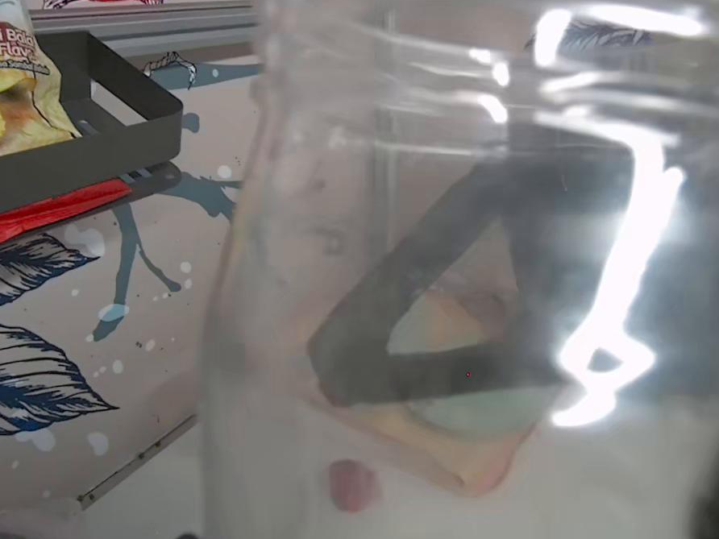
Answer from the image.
the point at column 85, row 405 camera range	0.643m.
sensor-to-point at column 105, row 416 distance	0.664m.
the point at column 127, row 503 observed depth	0.620m.
the point at column 85, row 366 z-depth	0.635m.
the point at column 241, row 97 depth	0.684m.
viewer distance to the point at column 216, row 58	0.644m.
